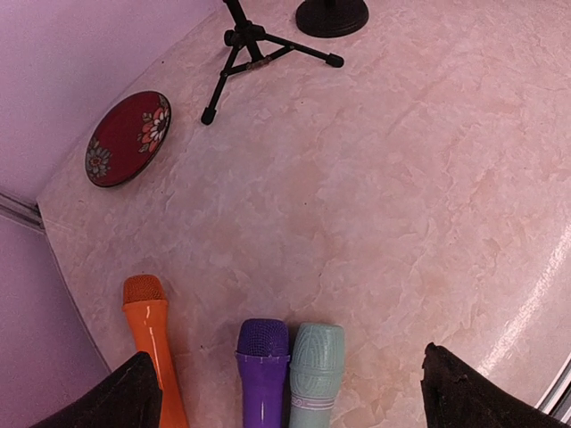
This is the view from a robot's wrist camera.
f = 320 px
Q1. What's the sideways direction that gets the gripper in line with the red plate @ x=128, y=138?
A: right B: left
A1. B

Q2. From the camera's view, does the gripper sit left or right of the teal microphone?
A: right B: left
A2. B

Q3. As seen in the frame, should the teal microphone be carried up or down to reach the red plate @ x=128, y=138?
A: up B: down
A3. A

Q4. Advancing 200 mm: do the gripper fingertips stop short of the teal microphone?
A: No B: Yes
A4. A

